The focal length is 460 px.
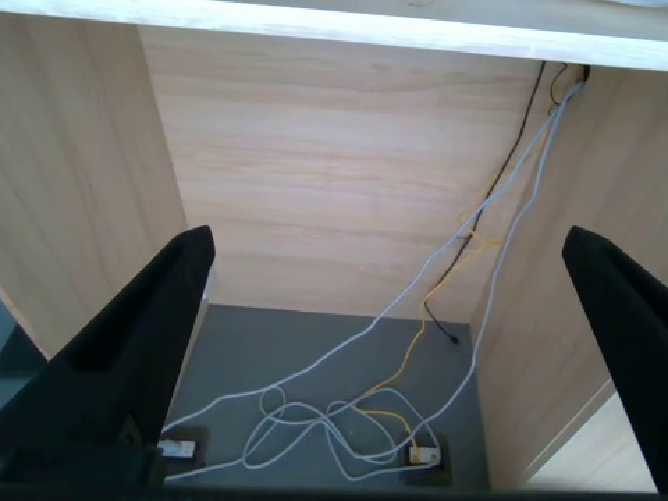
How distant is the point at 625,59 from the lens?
267mm

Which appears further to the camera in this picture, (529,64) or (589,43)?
(529,64)

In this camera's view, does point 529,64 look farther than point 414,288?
No

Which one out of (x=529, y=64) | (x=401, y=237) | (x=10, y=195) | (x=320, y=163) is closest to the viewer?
(x=10, y=195)

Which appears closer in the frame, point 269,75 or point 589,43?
point 589,43

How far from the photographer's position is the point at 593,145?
722 mm

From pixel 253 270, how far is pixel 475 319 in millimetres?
620

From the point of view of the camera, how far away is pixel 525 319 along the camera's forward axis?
928mm

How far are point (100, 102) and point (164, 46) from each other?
182 millimetres

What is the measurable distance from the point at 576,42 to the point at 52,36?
63.3 cm

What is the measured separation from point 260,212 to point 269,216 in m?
0.022

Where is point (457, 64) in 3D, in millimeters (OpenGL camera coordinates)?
(221, 331, -825)

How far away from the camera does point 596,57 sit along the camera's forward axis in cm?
26.8

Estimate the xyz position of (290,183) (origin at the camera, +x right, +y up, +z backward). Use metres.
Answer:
(-0.096, 0.147, -1.037)

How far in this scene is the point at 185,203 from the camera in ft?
3.637

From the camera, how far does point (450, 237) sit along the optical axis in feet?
3.610

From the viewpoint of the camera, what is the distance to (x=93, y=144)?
0.733 metres

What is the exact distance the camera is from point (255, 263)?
1.236 metres

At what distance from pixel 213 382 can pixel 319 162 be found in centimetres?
63.4

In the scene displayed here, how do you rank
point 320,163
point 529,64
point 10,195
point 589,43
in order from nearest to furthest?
point 589,43, point 10,195, point 529,64, point 320,163

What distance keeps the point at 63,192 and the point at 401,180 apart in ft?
2.056

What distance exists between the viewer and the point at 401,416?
1.144 meters

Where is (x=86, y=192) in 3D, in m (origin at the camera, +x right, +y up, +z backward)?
(-0.376, 0.087, -0.730)
